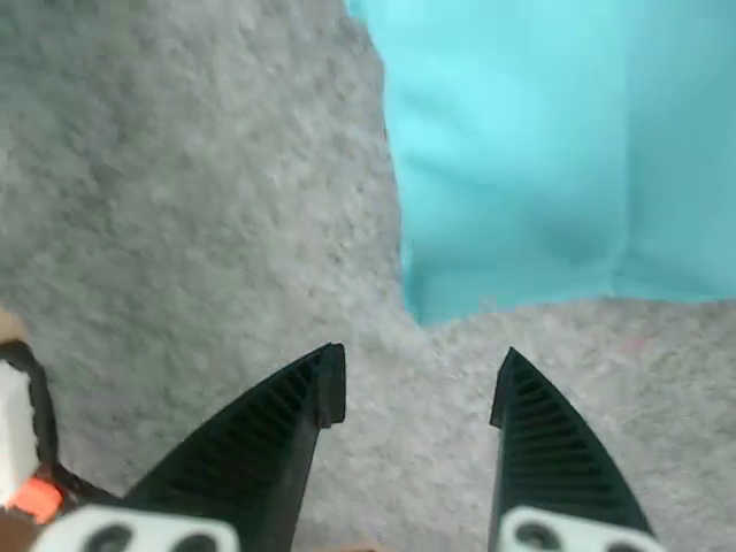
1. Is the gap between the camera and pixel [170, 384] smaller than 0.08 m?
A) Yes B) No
B
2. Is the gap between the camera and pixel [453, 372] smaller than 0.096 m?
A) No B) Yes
A
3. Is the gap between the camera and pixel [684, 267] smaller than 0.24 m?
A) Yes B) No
A
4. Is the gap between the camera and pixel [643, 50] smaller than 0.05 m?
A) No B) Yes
A
